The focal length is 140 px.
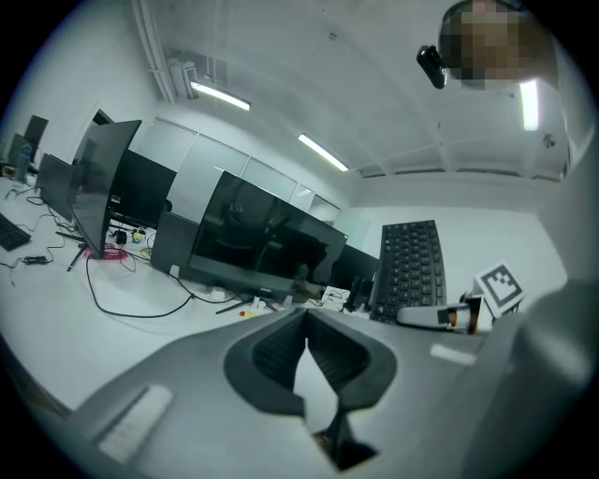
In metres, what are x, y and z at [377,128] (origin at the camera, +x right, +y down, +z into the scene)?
(1.420, -2.087, 2.079)

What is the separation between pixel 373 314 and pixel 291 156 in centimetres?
348.3

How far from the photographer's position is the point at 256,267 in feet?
1.697

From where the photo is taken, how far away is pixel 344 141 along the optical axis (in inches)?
108.41

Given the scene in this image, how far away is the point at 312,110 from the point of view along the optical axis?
2.219 meters

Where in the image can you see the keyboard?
[409, 267]

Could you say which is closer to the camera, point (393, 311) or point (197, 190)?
point (393, 311)

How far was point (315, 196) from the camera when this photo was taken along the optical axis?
11.348 ft

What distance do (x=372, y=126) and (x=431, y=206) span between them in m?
1.910

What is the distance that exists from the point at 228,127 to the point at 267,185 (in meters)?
1.550

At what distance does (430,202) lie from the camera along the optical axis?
2164mm

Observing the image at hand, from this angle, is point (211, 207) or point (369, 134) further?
point (369, 134)

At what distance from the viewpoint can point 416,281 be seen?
210 millimetres

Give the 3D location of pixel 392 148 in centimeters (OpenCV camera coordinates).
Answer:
(187.4, -188.6, 234.4)

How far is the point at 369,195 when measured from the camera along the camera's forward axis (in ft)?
11.466

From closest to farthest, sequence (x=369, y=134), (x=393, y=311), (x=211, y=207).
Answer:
(x=393, y=311) < (x=211, y=207) < (x=369, y=134)

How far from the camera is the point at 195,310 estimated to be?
0.375 meters

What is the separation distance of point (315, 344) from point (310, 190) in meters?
3.465
